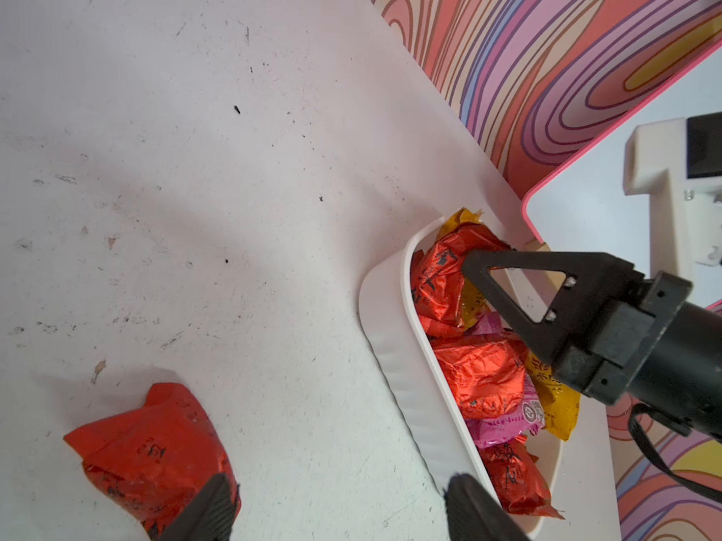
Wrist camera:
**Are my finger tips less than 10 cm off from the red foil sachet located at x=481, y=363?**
No

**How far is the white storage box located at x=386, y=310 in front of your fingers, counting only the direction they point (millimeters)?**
Approximately 167 mm

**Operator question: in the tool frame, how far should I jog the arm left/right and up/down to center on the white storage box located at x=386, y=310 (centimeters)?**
Right by 3.6 cm; down by 3.6 cm

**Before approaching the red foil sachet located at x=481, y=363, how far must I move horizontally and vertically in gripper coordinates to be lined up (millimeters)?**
Right by 112 mm; down by 74 mm

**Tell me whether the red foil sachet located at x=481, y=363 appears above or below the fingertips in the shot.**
Above

